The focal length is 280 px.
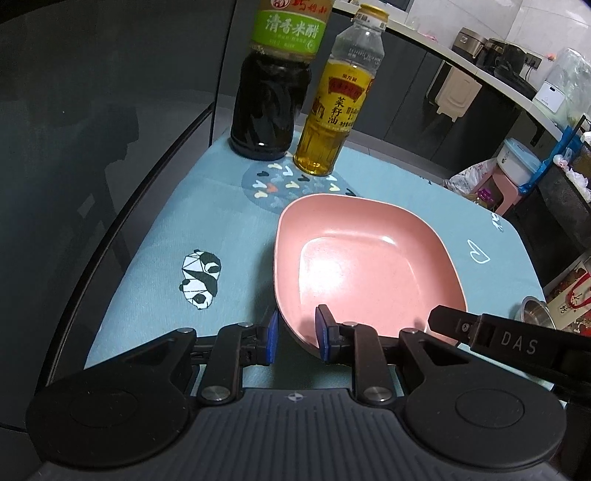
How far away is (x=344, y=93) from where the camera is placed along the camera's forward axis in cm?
24.3

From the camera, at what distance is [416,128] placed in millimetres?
1299

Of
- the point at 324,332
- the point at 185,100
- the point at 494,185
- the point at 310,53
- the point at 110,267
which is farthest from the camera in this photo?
the point at 494,185

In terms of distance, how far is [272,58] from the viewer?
22.2 centimetres

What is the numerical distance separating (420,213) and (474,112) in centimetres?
131.9

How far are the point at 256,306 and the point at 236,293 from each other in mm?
19

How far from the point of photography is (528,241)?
764 mm

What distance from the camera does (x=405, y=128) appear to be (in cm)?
131.7

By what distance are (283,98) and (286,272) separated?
0.188m

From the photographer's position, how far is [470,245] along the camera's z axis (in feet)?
1.103

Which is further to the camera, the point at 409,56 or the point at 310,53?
the point at 409,56

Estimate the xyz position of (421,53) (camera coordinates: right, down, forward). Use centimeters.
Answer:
(60.0, -92.5, 97.6)

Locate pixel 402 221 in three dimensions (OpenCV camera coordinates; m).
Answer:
(0.089, -0.022, 0.220)

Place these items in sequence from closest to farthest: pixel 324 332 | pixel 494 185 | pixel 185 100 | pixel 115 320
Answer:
pixel 324 332 → pixel 115 320 → pixel 185 100 → pixel 494 185

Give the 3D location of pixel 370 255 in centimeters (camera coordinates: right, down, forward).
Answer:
(6.0, 0.6, 21.4)

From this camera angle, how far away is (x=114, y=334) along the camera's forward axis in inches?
6.16

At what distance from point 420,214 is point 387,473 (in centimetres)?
34.8

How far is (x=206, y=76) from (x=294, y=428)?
593 mm

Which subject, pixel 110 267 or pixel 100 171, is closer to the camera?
pixel 100 171

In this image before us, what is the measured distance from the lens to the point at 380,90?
1.176m

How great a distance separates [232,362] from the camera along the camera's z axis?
0.250 ft

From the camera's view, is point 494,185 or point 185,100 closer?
point 185,100

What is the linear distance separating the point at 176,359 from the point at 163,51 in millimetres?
379
